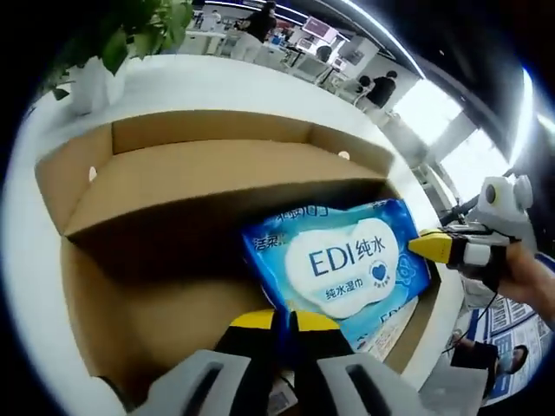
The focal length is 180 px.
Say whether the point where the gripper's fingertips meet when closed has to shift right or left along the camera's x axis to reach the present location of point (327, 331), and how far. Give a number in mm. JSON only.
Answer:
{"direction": "right", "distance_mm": 24}

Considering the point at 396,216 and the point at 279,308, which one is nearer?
the point at 279,308

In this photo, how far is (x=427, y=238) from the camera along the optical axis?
0.134m

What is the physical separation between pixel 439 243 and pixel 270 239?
0.509 feet

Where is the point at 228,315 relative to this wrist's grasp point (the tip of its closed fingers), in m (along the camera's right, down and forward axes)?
(-0.045, 0.024, 0.009)

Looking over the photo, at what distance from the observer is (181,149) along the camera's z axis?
0.153m

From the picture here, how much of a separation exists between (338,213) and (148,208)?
128 millimetres

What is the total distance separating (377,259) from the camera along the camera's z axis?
0.139 meters

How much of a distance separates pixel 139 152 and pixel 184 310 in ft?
0.548

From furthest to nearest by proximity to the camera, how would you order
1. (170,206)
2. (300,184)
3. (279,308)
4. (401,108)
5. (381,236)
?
(401,108), (381,236), (300,184), (279,308), (170,206)

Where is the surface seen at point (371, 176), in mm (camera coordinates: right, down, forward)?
(96, -55, 183)

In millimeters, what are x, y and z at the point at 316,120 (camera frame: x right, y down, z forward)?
(85, -287, 433)

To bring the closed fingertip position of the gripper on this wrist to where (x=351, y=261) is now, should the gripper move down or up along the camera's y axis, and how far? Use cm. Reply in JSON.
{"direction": "up", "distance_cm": 2.3}

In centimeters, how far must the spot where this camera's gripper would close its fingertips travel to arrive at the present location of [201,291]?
6.8

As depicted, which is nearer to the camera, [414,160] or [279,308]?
[279,308]

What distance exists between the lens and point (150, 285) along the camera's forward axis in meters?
0.114

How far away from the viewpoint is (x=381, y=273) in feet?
0.444

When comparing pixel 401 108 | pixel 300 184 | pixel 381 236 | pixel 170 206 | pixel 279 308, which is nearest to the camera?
pixel 170 206

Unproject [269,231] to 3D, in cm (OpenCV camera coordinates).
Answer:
(-1.1, 0.4, 12.1)

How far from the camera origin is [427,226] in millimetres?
467

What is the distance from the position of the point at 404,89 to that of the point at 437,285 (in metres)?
5.483

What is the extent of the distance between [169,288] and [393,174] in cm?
62.9

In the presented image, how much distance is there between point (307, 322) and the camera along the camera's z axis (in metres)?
0.088

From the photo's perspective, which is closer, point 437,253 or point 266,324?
point 266,324

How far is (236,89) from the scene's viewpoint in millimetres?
349

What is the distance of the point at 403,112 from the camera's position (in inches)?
128.62

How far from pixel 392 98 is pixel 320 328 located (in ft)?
18.063
